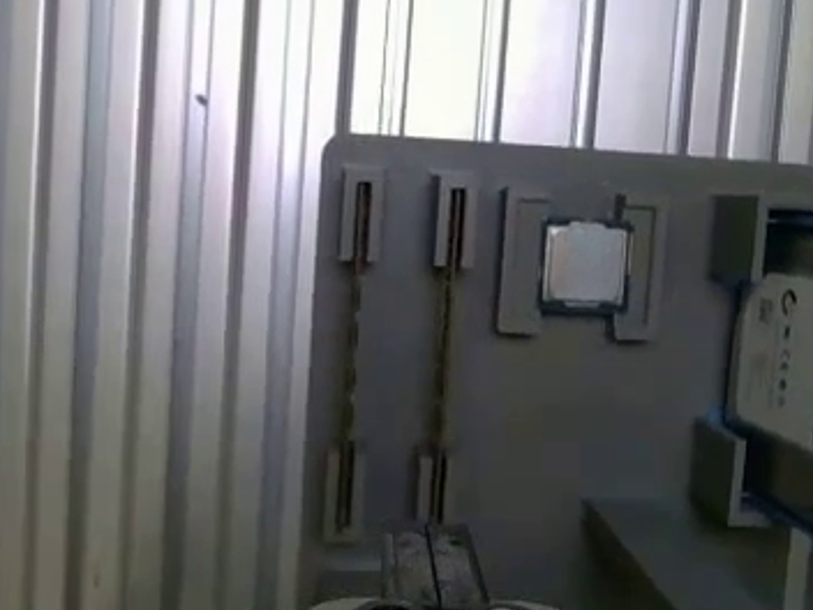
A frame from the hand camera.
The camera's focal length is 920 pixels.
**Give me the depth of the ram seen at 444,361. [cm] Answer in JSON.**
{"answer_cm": 36.6}

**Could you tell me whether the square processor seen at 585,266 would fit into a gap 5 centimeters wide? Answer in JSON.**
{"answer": true}

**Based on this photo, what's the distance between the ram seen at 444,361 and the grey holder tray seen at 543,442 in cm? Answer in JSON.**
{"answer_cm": 5.4}

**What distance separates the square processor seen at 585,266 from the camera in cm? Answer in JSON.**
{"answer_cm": 35.9}

